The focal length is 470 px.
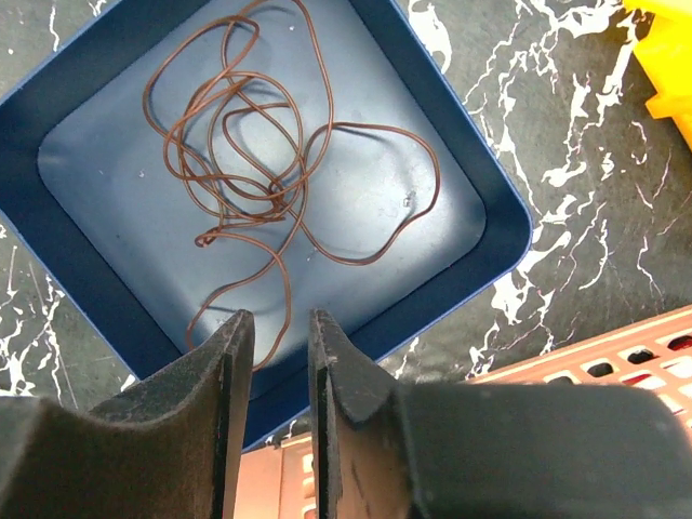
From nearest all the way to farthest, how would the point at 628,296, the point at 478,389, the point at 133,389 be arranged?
the point at 478,389 → the point at 133,389 → the point at 628,296

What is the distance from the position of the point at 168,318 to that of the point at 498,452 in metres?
0.249

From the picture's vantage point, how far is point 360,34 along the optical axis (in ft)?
0.782

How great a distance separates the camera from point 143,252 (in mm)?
247

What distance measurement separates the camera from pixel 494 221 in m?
0.246

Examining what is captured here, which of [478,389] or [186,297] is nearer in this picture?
[478,389]

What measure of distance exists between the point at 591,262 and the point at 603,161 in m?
0.055

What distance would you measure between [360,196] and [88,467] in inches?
8.64

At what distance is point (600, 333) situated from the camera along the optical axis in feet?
0.922

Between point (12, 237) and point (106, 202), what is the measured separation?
5.8 cm

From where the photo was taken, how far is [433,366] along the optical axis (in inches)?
10.84

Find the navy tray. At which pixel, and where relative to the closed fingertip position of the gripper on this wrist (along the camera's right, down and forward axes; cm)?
(5, 173), offset (-13.5, -5.9, 5.4)

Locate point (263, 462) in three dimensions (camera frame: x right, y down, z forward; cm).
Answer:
(-4.7, 11.5, 26.1)

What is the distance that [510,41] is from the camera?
249mm

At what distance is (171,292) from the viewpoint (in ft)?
0.826

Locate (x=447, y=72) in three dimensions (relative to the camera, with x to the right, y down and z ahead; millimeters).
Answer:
(52, -96, 248)

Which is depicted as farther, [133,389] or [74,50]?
[74,50]

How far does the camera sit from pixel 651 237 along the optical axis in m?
0.274

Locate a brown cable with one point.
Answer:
(277, 186)
